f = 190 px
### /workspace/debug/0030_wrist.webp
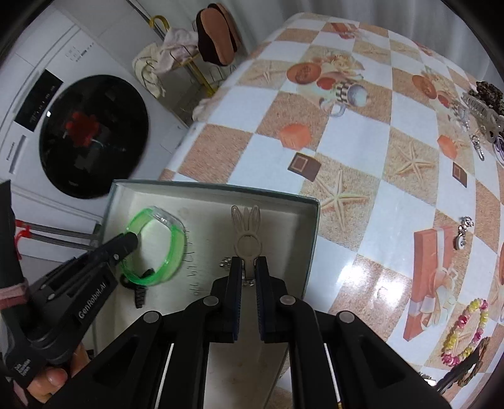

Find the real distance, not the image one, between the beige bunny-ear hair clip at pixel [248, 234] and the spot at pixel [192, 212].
6.3 centimetres
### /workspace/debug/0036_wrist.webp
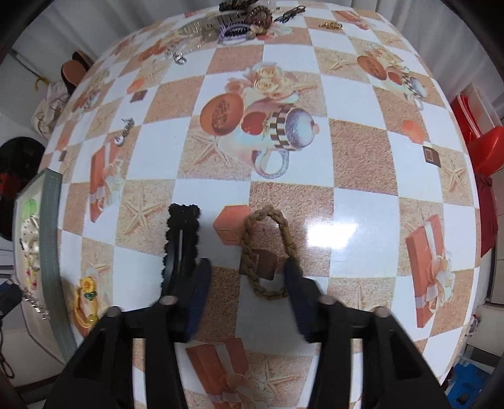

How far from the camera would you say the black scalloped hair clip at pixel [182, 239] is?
13.8 centimetres
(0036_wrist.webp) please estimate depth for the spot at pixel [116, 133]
18.4 centimetres
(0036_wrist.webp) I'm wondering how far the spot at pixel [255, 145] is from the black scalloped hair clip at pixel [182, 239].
9.3 centimetres
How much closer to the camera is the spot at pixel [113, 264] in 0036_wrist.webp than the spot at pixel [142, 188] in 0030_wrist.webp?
2.8 centimetres
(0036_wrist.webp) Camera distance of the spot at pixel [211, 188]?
15.1 centimetres
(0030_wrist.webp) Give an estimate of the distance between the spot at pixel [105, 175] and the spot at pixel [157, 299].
72.2 centimetres
